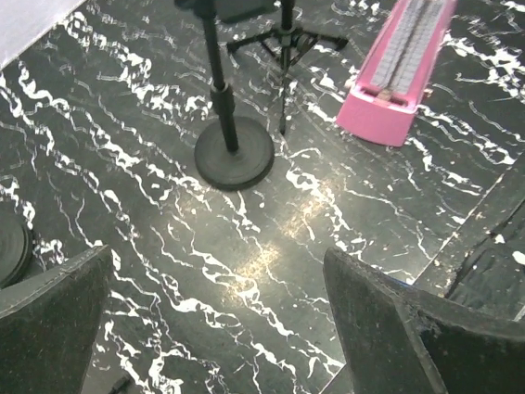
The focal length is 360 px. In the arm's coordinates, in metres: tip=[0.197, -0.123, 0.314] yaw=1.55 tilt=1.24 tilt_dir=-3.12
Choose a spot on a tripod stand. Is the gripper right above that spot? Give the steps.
Tripod stand: pixel (290, 37)
Where the gripper would land: (250, 316)
Offset right in the picture ≈ 0.064 m
Offset up in the picture ≈ 0.334 m
Picture right, in the arm's axes = (cos(yaw), sin(yaw)) = (cos(1.55), sin(1.55)) = (0.021, 1.000)
Picture up, in the arm's axes = (-sin(yaw), cos(yaw)) = (-1.000, 0.021)
Move = offset right × picture right + offset up × picture up = 0.064 × (0.021, 1.000) + 0.334 × (-1.000, 0.021) = (-0.333, 0.071) m
Target = tip + move = (0.197, -0.123) + (-0.333, 0.071) = (-0.136, -0.052) m
Length of the move = √((-0.333)² + 0.071²) = 0.340 m
Lined up (within 0.02 m)? 0.340 ≥ 0.02, so no
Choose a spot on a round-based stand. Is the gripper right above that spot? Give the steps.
Round-based stand: pixel (226, 171)
Where the gripper would land: (250, 316)
Offset right in the picture ≈ -0.026 m
Offset up in the picture ≈ 0.187 m
Picture right, in the arm's axes = (cos(yaw), sin(yaw)) = (cos(1.55), sin(1.55)) = (0.021, 1.000)
Picture up, in the arm's axes = (-sin(yaw), cos(yaw)) = (-1.000, 0.021)
Move = offset right × picture right + offset up × picture up = -0.026 × (0.021, 1.000) + 0.187 × (-1.000, 0.021) = (-0.188, -0.022) m
Target = tip + move = (0.197, -0.123) + (-0.188, -0.022) = (0.009, -0.145) m
Length of the move = √((-0.188)² + (-0.022)²) = 0.189 m
Lined up (within 0.02 m)? 0.189 ≥ 0.02, so no
